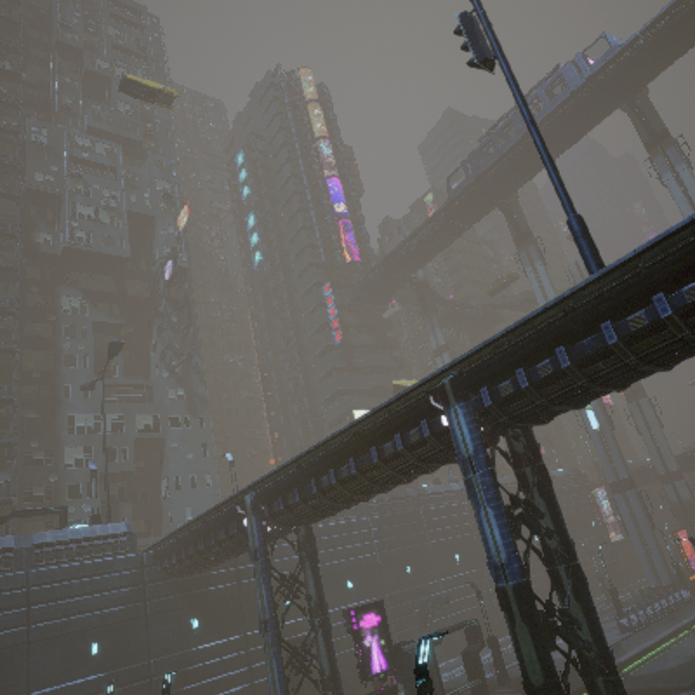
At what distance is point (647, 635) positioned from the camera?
36.2 metres

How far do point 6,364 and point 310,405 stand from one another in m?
33.4

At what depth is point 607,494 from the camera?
6812cm

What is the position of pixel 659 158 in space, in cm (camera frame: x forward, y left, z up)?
(4797, -2788, 1682)

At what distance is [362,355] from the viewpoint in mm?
70873

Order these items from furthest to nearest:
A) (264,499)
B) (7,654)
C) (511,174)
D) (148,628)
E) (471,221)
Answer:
(471,221), (511,174), (148,628), (7,654), (264,499)

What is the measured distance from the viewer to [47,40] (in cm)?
6798

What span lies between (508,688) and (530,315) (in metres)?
25.8

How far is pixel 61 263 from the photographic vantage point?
184ft

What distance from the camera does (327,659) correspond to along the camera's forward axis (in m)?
24.9

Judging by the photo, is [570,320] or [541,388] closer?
[570,320]

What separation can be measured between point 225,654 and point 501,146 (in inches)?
1955

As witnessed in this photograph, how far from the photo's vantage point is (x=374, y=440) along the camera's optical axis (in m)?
19.5

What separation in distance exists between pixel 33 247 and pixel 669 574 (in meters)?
63.4

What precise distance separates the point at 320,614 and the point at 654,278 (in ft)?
68.6

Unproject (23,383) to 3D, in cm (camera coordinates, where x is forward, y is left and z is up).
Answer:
(4983, 2783, -305)

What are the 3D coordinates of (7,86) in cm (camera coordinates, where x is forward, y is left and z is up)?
(6302, 3680, 2856)

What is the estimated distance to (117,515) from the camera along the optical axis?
5021 cm

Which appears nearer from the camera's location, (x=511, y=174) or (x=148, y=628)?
(x=148, y=628)

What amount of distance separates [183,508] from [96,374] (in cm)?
1535

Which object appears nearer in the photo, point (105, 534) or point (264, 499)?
point (264, 499)

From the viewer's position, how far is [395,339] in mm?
75922

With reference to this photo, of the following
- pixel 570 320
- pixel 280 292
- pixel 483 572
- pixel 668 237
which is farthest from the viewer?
pixel 280 292
